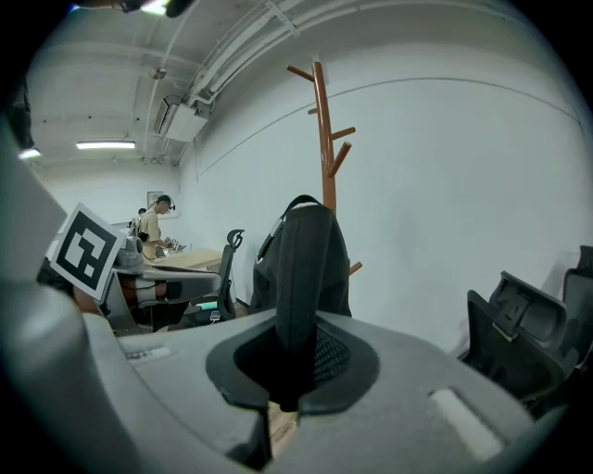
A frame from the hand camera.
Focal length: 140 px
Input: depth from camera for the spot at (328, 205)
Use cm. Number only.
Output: 33
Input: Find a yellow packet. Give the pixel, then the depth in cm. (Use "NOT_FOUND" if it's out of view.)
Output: NOT_FOUND
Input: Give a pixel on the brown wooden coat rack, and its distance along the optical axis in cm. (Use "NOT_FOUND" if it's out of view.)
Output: (323, 129), 30 centimetres
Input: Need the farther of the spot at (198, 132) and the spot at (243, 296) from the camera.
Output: spot at (198, 132)
